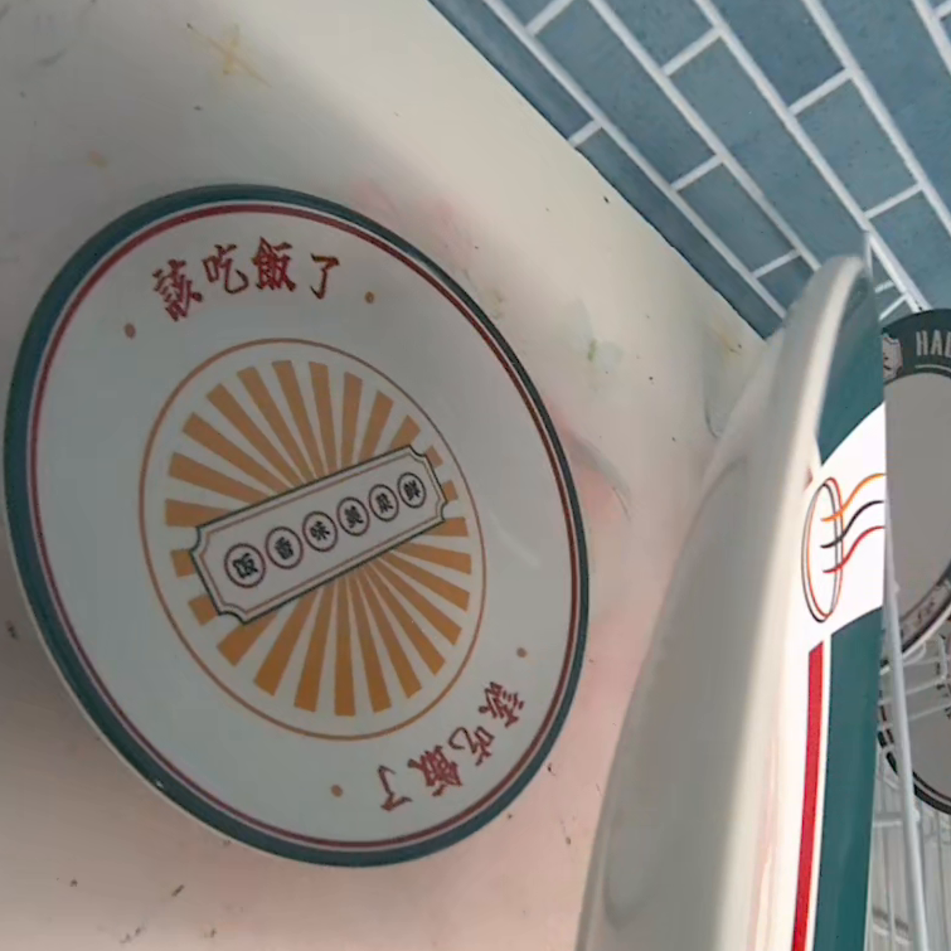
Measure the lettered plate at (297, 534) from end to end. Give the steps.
Actual size ≈ 19.0 cm
Edge pixels: (188, 192), (402, 857)
Apparent size = √((402 - 188)² + (857 - 192)²) = 699 px
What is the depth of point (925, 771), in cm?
49.7
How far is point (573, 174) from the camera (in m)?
0.460
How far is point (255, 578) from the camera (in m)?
0.251
